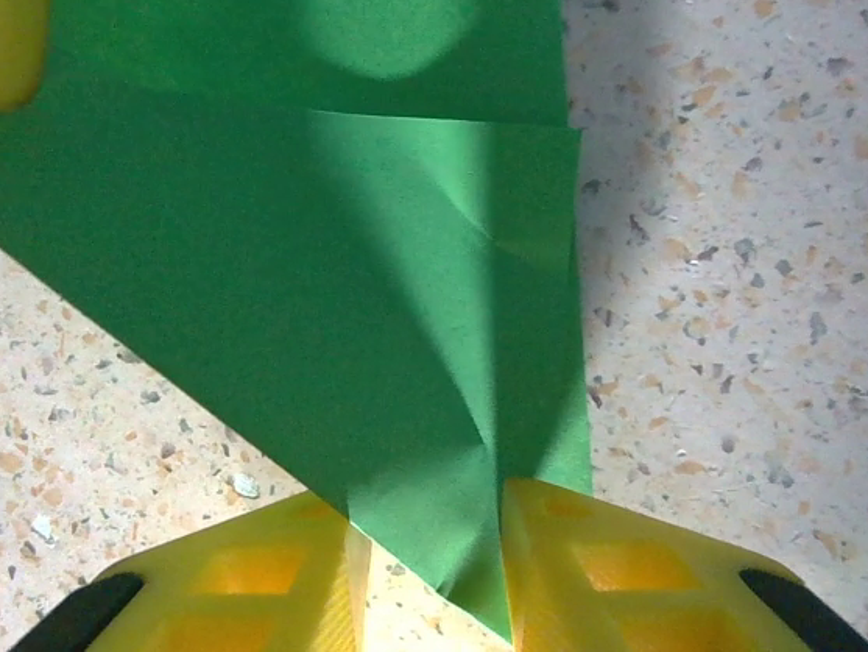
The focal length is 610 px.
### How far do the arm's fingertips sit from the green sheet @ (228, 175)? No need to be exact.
6 centimetres

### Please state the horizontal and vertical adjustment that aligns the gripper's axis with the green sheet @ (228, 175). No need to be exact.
left: 3 centimetres, up: 5 centimetres

